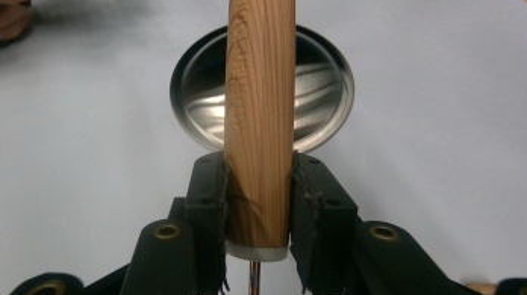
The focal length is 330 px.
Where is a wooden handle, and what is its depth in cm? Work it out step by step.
Position in the image: (261, 41)
Endpoints: (226, 121), (293, 123)
Size in pixels = sqrt((293 - 226)^2 + (123 - 121)^2) = 67 px
True size ≈ 2.0 cm
Distance = focal length * true size / size in pixels = 330 * 2.0 / 67 = 9.9 cm
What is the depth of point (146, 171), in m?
0.241
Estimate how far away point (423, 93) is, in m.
0.253
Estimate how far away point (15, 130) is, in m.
0.269
